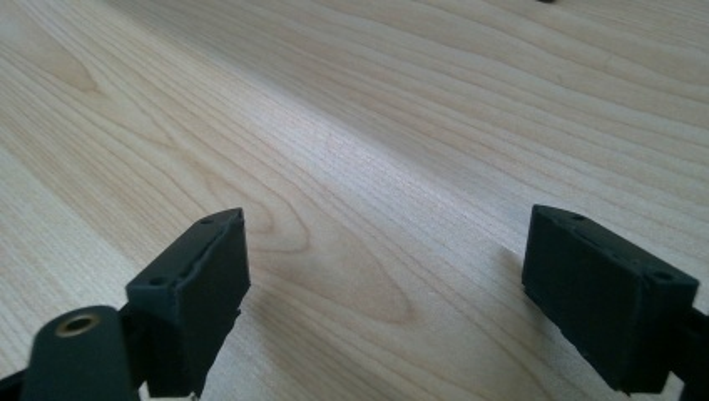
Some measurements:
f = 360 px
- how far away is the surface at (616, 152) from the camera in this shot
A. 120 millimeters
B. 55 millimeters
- A
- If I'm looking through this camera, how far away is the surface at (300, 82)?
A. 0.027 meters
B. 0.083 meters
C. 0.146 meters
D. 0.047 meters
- C
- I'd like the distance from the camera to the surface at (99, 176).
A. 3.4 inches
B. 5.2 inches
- B
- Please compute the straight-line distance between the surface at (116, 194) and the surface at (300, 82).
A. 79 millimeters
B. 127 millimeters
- A
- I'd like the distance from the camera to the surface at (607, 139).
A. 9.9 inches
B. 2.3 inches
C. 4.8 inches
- C
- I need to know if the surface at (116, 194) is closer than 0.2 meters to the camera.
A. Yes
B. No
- A
